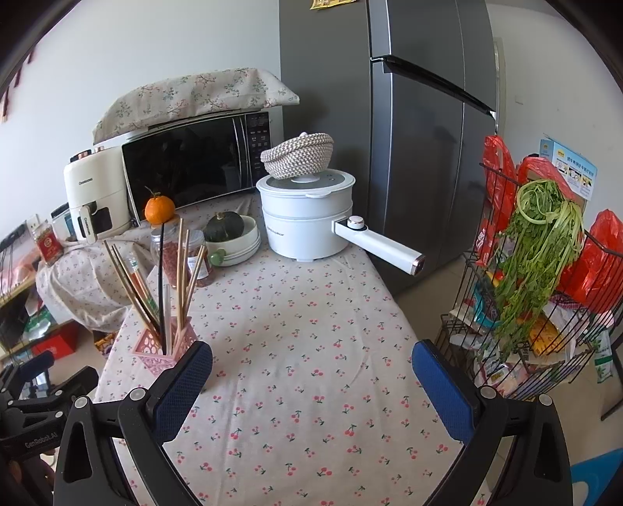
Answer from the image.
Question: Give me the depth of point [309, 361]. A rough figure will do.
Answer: 14 inches.

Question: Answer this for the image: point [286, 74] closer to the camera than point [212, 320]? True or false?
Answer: False.

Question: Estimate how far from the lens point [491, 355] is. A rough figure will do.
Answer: 12 inches.

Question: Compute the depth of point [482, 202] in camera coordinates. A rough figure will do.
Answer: 38 inches.

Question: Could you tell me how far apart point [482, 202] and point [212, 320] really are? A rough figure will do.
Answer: 50 inches.

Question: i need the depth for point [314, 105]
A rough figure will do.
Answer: 27 inches.

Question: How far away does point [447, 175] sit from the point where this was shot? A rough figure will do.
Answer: 27 inches.

